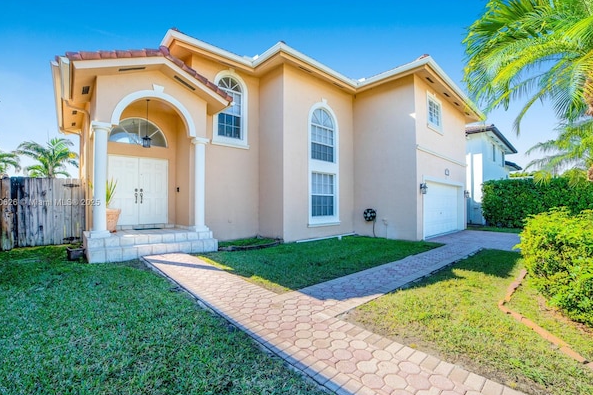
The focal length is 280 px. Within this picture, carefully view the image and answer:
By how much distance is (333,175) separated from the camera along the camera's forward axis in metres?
12.2

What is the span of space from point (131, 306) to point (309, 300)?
2747 millimetres

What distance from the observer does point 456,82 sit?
506 inches

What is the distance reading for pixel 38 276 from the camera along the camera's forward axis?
216 inches

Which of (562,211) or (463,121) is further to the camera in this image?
(463,121)

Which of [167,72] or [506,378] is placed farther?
[167,72]

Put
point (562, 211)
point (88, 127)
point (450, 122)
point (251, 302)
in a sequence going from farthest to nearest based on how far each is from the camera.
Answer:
point (450, 122), point (88, 127), point (562, 211), point (251, 302)

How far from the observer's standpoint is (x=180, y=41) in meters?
9.09

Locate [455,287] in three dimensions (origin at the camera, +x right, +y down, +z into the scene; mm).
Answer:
(3075, 1743, 5459)

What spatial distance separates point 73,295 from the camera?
4535 mm

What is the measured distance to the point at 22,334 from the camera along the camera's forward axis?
3246mm

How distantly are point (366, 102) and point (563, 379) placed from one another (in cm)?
1186

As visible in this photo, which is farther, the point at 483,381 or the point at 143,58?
the point at 143,58

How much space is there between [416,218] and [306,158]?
16.1 feet

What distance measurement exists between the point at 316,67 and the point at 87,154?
8.53 metres

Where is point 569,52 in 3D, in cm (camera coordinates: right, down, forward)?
(504, -268, 533)

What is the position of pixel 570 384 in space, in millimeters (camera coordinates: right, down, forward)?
(2544, 1737, 2620)

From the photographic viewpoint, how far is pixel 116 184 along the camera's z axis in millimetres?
8808

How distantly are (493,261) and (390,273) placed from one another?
3.70 metres

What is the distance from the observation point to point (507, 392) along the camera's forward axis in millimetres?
2476

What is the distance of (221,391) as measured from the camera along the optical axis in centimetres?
239

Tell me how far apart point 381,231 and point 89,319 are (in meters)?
10.6

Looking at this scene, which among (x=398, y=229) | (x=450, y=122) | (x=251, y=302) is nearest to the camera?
(x=251, y=302)
